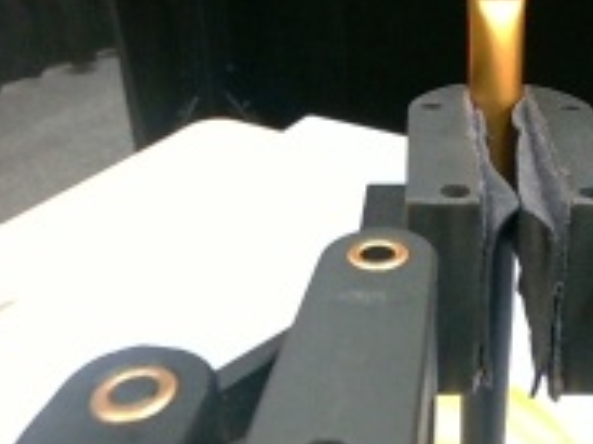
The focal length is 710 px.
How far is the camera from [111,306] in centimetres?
36.7

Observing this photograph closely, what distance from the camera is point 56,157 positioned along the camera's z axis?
6.875ft

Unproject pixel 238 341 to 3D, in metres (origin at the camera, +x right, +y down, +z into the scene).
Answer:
(-0.024, 0.054, 0.334)

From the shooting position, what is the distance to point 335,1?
116.3 cm

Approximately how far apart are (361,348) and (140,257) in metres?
0.346

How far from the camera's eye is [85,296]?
0.376 meters

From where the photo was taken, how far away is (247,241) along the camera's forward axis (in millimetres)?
405

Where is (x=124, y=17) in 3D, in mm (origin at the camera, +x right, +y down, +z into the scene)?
(-320, -393, 1421)

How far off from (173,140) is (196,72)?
2.845ft

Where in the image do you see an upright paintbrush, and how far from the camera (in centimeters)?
(497, 34), 10.4 centimeters

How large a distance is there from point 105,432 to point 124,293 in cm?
32.2

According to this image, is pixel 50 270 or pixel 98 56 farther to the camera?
pixel 98 56

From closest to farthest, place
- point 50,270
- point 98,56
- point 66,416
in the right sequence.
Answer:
point 66,416
point 50,270
point 98,56

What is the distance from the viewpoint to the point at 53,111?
2395mm

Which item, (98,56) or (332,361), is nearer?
(332,361)

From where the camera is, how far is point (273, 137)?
557mm

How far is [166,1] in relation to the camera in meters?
1.433

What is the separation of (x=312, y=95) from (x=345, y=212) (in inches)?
34.93
